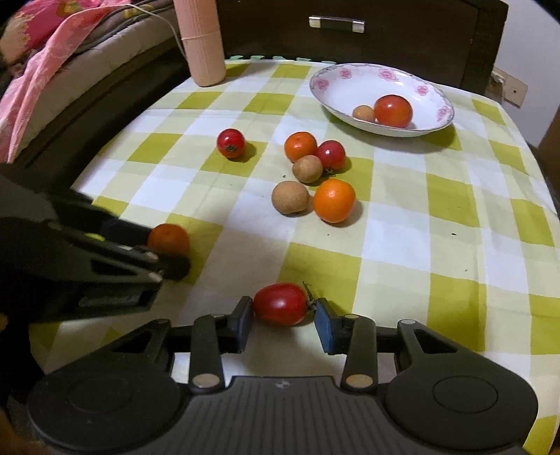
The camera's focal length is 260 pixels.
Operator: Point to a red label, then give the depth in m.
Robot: no red label visible
